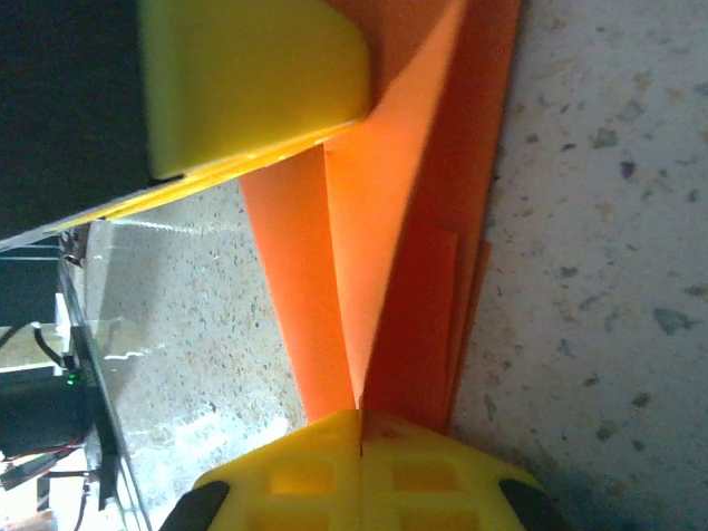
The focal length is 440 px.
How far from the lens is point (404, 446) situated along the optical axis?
0.239 ft

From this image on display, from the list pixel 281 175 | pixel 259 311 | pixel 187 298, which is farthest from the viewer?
pixel 187 298

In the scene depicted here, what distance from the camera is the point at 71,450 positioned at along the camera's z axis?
15.11 inches

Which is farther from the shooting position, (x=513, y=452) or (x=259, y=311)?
(x=259, y=311)

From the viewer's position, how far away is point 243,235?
0.155m

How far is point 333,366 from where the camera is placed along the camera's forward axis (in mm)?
111

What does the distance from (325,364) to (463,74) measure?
0.074 metres

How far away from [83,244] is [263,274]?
0.377 meters

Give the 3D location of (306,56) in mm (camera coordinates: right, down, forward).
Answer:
(-7, -32, 68)

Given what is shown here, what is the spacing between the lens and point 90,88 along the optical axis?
0.186 ft

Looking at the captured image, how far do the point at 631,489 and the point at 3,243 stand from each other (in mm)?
99

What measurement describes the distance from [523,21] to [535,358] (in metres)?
0.056

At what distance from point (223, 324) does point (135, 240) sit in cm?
14.5

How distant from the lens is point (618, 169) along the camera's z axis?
0.201 ft

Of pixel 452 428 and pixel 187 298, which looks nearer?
pixel 452 428

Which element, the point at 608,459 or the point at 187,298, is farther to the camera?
the point at 187,298

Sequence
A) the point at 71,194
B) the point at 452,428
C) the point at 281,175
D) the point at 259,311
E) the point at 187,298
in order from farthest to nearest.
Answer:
1. the point at 187,298
2. the point at 259,311
3. the point at 281,175
4. the point at 452,428
5. the point at 71,194

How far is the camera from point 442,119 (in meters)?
0.079

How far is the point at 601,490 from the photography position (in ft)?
0.207

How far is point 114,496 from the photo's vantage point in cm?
34.2

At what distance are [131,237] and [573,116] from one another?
286mm

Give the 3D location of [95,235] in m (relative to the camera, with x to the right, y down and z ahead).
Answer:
(-0.235, -0.027, 0.396)

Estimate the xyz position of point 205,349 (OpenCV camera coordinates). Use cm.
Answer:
(-6.3, 3.6, 18.4)
